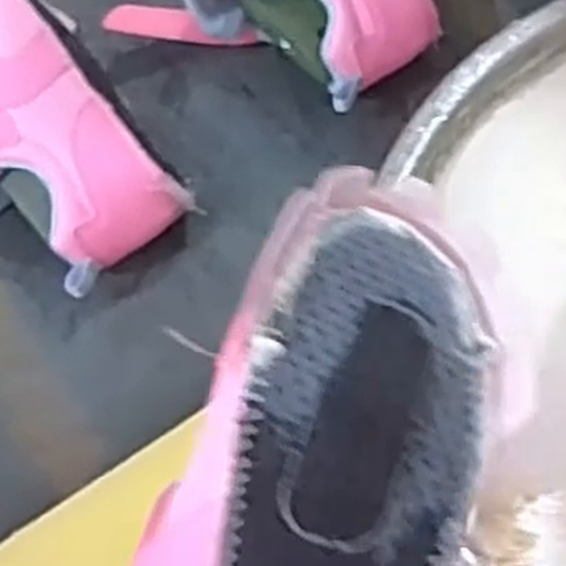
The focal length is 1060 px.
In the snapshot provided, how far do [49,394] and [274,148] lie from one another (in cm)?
19.3

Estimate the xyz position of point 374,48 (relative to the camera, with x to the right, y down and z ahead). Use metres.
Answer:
(0.053, -0.136, 0.611)

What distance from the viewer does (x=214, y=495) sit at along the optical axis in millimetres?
291

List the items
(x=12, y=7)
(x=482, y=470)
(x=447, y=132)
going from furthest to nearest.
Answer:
(x=12, y=7), (x=447, y=132), (x=482, y=470)

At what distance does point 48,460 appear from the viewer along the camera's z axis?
608 millimetres

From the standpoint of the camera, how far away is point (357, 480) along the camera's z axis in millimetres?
292

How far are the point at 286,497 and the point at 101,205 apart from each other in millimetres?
330

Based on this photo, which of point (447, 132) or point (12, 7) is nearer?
point (447, 132)

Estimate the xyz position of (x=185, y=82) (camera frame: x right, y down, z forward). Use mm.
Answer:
(-60, -127, 684)

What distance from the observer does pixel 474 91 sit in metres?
0.480

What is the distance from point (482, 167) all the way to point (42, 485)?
30.6 cm

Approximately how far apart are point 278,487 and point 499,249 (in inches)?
8.13

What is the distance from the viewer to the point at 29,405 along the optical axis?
24.08 inches

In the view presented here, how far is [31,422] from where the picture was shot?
0.610 meters

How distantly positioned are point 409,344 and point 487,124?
20.5 cm

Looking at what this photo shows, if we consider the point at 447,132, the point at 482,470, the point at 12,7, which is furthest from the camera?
the point at 12,7

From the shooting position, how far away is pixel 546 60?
0.490 m

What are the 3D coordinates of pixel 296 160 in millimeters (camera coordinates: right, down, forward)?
(9, -73, 637)

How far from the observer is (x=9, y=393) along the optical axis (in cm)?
61.2

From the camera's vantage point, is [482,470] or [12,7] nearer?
[482,470]

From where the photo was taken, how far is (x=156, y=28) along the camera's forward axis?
666 mm

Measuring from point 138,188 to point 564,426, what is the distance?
0.277m

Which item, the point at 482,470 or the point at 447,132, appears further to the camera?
the point at 447,132
